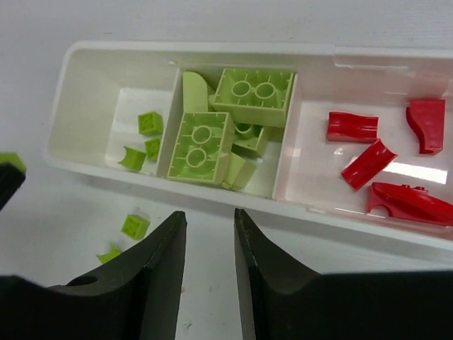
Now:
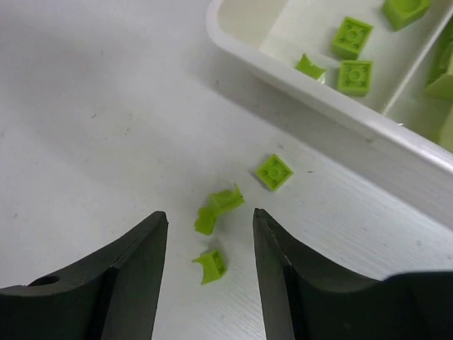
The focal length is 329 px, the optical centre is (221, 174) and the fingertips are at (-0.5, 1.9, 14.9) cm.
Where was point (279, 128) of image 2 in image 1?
[135, 196]
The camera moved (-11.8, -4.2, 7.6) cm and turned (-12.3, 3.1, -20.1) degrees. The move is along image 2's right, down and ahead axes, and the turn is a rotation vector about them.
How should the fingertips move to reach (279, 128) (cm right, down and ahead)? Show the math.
Same point in image 1: (135, 196)
Lens distortion: small
Corrected for the turn = (135, 196) rotated by (12.3, -3.1, 20.1) degrees = (124, 91)
Disparity in x = 124 − 279 = -155 px
Pixels from centre = 124 − 221 = -97 px
Depth = (focal length × move right − pixels from centre × move ahead) / disparity = (329 × (-11.8) − (-97) × 7.6) / (-155) = (-3882.2 − (-737.2)) / (-155) = -3145 / (-155) = 20.3 cm
Right of the camera = (x − centre x) × depth / focal length = (279 − 221) × 20.3 / 329 = 3.6 cm
Down from the camera = (y − centre y) × depth / focal length = (128 − 174) × 20.3 / 329 = -2.8 cm
Offset = (right, down, depth) − fingertips = (3.6, -2.8, 20.3) − (-0.5, 1.9, 14.9) = (4.1, -4.7, 5.4) cm
Would closing now pinch that exact spot? no
